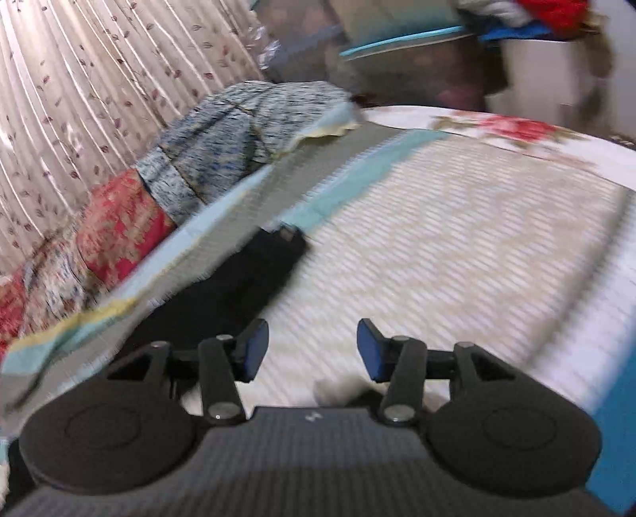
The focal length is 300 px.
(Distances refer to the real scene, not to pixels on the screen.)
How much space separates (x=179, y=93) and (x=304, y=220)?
3.292ft

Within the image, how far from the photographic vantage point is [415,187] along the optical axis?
0.300 metres

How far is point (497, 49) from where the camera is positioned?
0.323 metres

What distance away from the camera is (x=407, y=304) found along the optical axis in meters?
0.208

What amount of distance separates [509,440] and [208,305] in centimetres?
30.9

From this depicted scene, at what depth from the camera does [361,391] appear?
17.3 cm

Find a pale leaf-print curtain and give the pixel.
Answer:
[80, 80]

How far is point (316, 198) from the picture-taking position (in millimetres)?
375

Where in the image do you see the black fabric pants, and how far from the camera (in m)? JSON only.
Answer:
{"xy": [235, 286], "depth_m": 0.306}

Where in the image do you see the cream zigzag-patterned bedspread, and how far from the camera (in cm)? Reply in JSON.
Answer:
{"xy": [457, 239], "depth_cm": 22.5}

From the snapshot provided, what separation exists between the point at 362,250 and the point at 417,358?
193 millimetres

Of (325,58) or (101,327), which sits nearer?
(101,327)

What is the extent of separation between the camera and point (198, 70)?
3.057 feet

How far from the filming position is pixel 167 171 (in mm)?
574

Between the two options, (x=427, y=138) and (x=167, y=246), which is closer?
(x=427, y=138)

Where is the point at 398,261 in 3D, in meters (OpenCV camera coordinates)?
(0.065, 0.000, 0.241)

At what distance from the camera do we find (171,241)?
1.758ft

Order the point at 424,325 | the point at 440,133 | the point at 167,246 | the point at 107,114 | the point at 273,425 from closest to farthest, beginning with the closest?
the point at 273,425 < the point at 424,325 < the point at 440,133 < the point at 167,246 < the point at 107,114

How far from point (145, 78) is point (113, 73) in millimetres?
158

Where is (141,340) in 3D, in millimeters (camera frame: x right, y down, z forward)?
(-227, 100, 319)
